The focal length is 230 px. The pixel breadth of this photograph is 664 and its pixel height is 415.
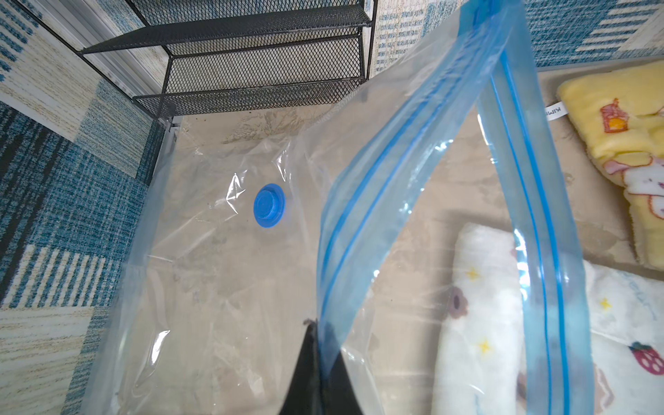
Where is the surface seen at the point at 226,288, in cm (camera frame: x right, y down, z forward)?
(-14.3, 11.7, 33.7)

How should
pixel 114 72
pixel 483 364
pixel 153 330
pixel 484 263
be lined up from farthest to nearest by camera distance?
pixel 114 72
pixel 153 330
pixel 484 263
pixel 483 364

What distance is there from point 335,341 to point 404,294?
9.91 inches

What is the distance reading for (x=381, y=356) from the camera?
11.18 inches

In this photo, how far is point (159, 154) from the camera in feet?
1.57

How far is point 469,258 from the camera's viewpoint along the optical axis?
0.982ft

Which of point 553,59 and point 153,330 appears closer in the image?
point 153,330

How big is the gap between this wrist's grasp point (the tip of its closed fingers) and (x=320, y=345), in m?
0.02

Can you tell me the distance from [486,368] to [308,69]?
452 mm

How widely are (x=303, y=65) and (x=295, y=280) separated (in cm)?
32.4

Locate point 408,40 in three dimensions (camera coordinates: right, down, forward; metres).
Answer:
(0.139, -0.251, 0.383)

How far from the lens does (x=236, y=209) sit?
0.38m

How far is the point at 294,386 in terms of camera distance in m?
0.07

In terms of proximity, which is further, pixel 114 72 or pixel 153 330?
pixel 114 72

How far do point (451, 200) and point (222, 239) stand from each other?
0.35 meters

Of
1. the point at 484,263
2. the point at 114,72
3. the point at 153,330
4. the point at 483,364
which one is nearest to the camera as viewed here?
the point at 483,364

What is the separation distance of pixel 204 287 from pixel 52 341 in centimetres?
19.5

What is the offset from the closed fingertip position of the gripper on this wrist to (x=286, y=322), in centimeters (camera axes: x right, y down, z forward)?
(-5.0, 10.0, 21.5)

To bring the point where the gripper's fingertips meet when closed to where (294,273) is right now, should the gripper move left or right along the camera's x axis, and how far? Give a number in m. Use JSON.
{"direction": "left", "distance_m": 0.043}

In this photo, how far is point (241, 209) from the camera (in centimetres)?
37.7

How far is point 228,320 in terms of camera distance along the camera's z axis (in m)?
0.32

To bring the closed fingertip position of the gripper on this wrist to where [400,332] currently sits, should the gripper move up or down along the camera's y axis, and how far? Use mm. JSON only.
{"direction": "down", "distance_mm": 101}

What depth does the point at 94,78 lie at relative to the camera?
0.36 metres

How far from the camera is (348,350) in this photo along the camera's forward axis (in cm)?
28.9

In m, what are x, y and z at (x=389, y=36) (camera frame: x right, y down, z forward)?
(0.106, -0.254, 0.378)

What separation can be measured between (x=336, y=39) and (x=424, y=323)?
39.3cm

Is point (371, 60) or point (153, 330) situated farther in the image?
point (371, 60)
